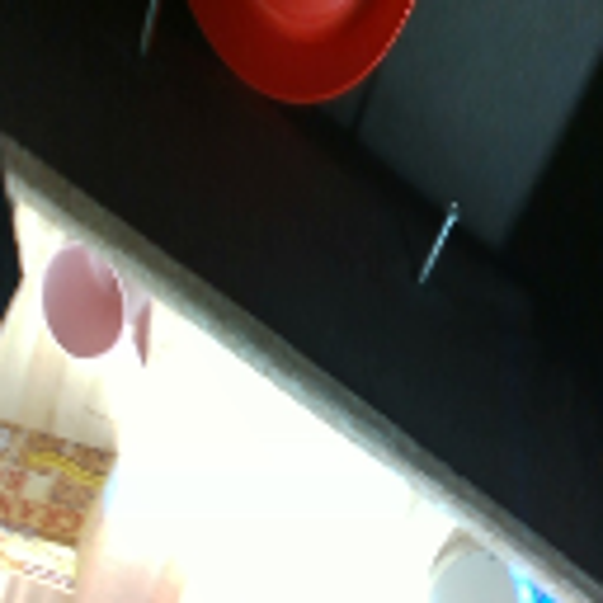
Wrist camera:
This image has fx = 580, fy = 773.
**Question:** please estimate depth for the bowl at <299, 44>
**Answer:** Maybe 0.287 m.

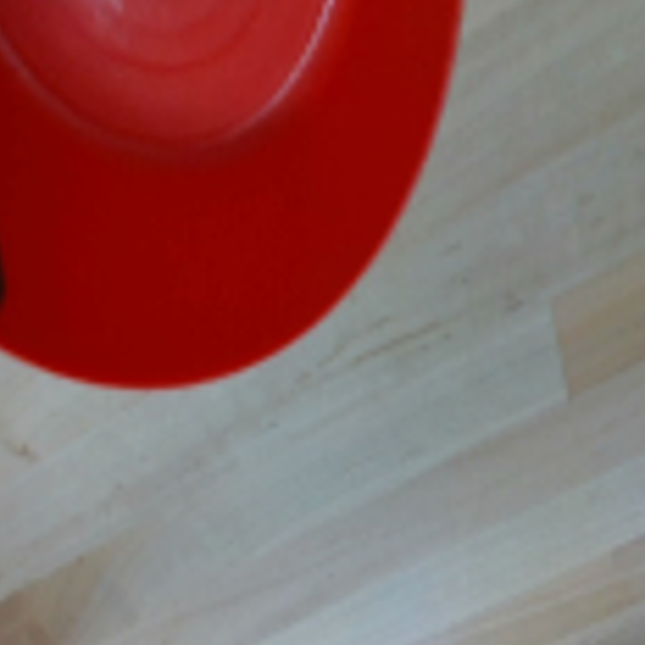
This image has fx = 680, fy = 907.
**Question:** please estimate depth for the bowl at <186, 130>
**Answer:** Maybe 0.171 m.

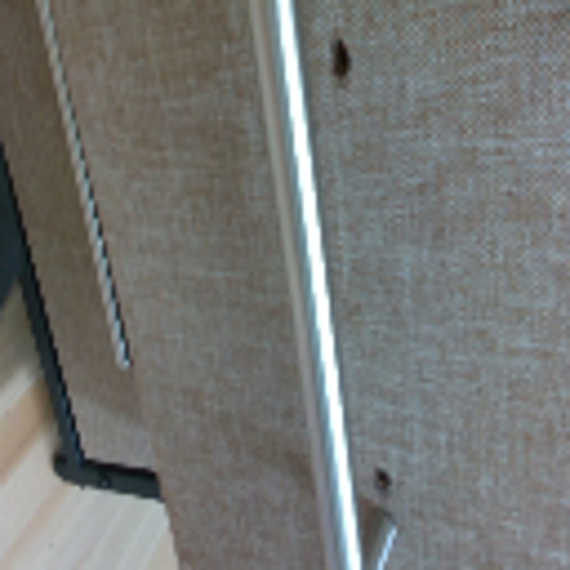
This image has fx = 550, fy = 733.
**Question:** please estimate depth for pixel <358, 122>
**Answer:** Maybe 0.152 m.

